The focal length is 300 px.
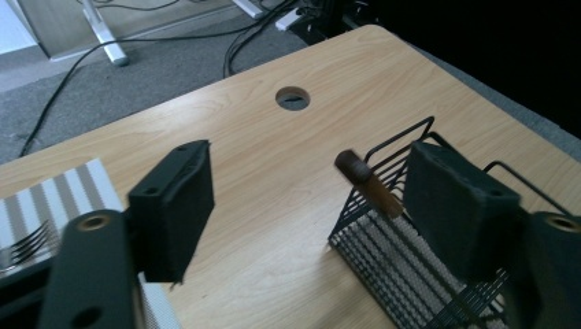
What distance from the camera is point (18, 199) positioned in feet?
1.005

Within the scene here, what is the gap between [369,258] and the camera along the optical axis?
0.287 meters

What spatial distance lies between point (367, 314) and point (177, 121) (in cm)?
31.0

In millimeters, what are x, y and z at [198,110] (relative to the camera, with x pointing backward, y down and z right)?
(-396, -73, -124)

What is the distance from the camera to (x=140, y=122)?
0.377m

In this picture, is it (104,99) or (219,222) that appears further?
(104,99)

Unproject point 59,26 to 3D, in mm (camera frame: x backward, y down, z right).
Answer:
(-1513, -708, -1185)

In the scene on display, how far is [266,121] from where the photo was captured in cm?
39.2

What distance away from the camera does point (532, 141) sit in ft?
1.312

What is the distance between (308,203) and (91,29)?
1.747 metres

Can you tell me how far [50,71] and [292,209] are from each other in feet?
5.091

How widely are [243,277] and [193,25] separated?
1648mm

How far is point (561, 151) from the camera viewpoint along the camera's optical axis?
0.391 metres

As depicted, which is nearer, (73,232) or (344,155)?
(73,232)

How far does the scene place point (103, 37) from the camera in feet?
4.698

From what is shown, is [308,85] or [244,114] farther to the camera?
[308,85]

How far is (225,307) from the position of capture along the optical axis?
0.862 ft

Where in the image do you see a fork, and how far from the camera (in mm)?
[26,243], 279 mm
